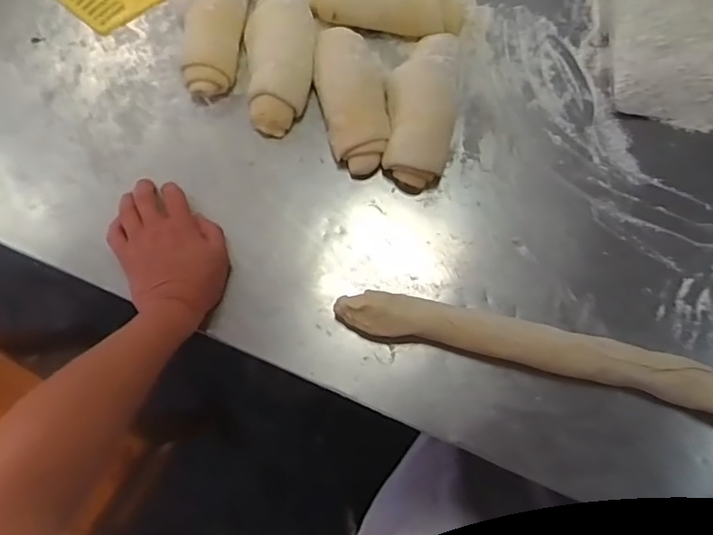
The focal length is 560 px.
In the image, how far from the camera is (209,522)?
4.071 ft

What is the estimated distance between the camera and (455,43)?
667 mm

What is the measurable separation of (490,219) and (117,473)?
0.738 meters

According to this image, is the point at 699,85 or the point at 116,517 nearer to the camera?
the point at 699,85

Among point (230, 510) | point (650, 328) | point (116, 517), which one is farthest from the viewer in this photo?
point (230, 510)

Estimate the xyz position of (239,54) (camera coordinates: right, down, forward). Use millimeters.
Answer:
(-141, -259, 684)

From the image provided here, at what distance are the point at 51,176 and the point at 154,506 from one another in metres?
0.816

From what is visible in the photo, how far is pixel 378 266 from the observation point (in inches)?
23.44

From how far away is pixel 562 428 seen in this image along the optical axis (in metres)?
0.534

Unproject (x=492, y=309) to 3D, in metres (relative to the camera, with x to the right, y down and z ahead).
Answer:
(0.142, 0.044, 0.580)

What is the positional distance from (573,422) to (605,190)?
0.858 feet

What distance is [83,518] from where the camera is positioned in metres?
0.898

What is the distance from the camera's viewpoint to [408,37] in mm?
684

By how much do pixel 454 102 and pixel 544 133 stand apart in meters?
0.113

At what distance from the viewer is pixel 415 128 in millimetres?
619

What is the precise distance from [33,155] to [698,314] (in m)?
0.750

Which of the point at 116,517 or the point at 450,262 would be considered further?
the point at 116,517

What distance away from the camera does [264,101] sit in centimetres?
62.8

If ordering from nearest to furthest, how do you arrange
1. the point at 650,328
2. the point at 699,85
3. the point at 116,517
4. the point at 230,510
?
1. the point at 650,328
2. the point at 699,85
3. the point at 116,517
4. the point at 230,510

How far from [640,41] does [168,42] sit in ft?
1.907

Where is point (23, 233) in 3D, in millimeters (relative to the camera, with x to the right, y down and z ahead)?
(-358, -37, 615)

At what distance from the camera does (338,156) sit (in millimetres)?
631

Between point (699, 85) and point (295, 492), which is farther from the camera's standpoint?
point (295, 492)
